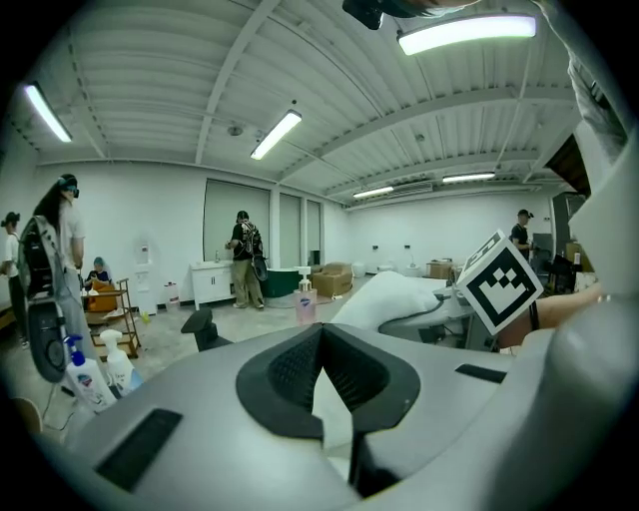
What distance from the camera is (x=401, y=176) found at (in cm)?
309.3

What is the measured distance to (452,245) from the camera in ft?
11.481

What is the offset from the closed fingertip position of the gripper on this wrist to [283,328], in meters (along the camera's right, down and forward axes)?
(-0.516, 0.993, 1.761)

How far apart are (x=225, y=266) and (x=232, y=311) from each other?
81.0cm

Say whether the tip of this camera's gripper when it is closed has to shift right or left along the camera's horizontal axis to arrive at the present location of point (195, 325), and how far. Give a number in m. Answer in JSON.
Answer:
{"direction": "left", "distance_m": 0.250}

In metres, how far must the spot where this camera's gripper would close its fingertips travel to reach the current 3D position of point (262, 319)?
2.382

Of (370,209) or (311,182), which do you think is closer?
(311,182)

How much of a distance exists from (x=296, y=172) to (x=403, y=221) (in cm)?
362.9

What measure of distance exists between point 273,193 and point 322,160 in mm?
1710

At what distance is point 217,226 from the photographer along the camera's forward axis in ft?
9.318

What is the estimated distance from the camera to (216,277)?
7.694 ft

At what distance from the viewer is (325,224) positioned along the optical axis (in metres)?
5.147

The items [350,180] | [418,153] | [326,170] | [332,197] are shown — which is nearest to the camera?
[418,153]

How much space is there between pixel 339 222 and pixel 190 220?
471.7cm

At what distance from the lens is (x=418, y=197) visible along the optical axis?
3.828 metres

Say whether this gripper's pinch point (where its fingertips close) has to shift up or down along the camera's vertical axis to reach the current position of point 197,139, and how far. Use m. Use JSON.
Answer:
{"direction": "up", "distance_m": 1.928}

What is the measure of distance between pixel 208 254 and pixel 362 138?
354.0 cm

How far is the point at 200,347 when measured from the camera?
24.3 centimetres

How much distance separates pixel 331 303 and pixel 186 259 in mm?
2947

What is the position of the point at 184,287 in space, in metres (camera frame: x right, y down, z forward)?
(-2.584, 0.697, 2.245)

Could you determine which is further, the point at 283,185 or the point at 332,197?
the point at 332,197

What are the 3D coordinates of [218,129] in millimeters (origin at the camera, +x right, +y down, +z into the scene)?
(-1566, -1867, 1660)

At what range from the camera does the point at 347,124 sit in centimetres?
186.2

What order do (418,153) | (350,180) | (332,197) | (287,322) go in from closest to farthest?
1. (287,322)
2. (418,153)
3. (350,180)
4. (332,197)

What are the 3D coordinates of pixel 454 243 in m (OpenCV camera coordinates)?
(3.785, -0.232, 3.454)

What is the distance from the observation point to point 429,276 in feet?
11.050

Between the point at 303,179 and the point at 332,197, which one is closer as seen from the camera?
the point at 303,179
